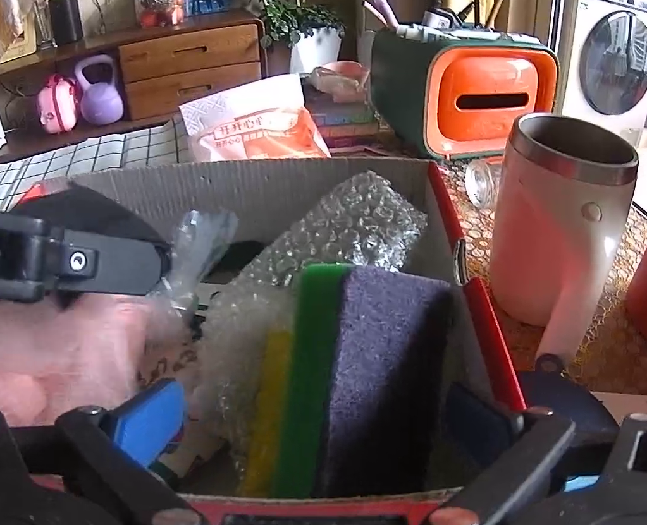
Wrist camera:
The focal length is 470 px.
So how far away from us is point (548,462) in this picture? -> Approximately 6.9 cm.
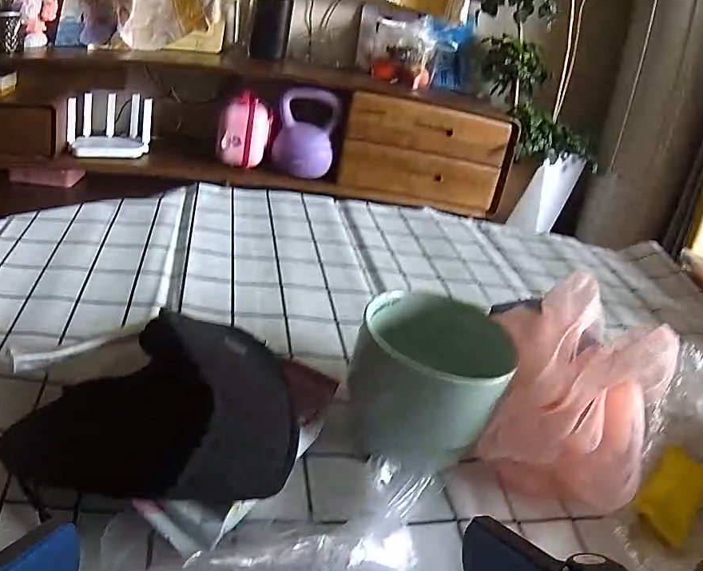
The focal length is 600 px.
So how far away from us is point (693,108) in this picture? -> Approximately 163.4 cm.
